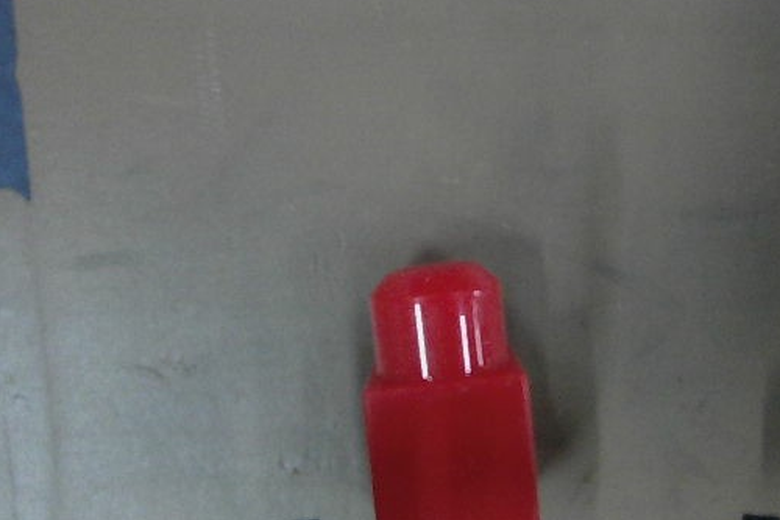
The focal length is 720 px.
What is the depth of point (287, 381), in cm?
16.2
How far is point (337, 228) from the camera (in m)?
0.16
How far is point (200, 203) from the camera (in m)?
0.15
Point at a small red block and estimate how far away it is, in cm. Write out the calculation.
Location: (448, 392)
Edges: (367, 426), (529, 408)
Span in the image = √((529 − 367)² + (426 − 408)²) = 163 px
Physical span ≈ 3.0 cm
Depth = focal length × physical span ÷ span in the image = 720 × 3.0 ÷ 163 = 13.3 cm
